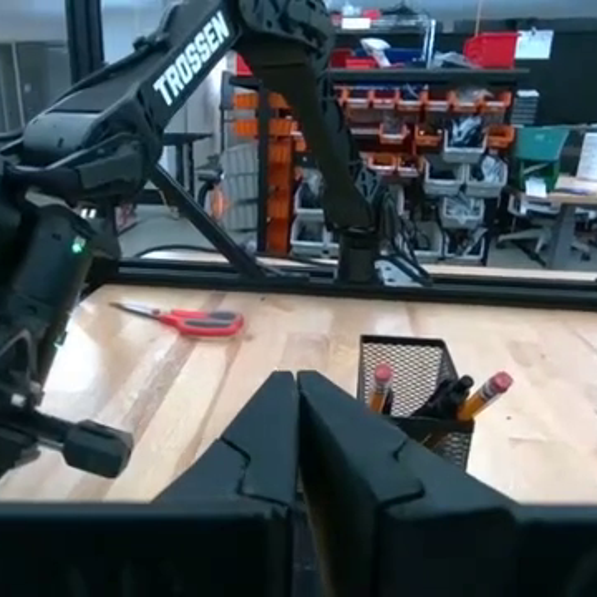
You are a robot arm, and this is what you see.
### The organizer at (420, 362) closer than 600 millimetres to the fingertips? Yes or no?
Yes.

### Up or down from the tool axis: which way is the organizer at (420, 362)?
Down.

